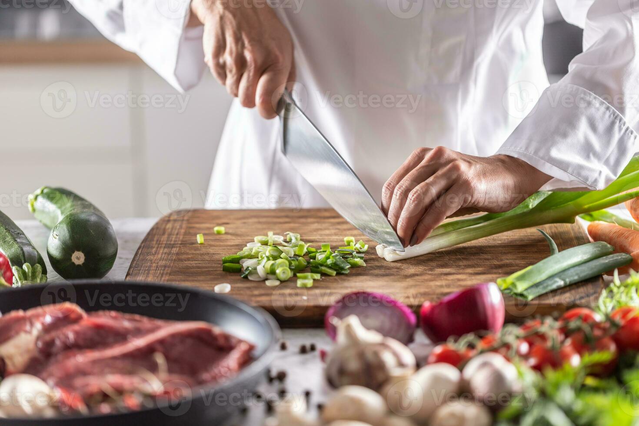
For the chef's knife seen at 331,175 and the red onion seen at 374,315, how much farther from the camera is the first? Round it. roughly 22 cm
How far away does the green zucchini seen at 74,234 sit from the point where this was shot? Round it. roughly 84 cm
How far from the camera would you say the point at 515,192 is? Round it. roughly 89 cm
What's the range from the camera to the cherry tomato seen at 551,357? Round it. roughly 62 cm
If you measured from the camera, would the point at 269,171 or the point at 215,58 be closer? the point at 215,58
